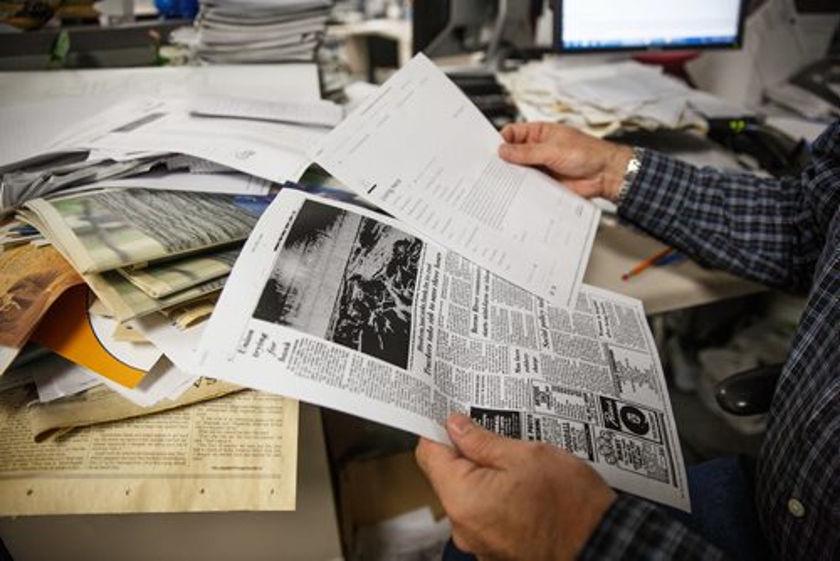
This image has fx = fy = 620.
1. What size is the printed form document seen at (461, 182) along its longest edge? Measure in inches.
10.2 inches
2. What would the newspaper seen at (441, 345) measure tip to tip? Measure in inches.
14.4 inches
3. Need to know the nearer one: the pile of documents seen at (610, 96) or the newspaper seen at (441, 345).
the newspaper
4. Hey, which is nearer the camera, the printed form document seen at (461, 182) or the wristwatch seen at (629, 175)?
the printed form document
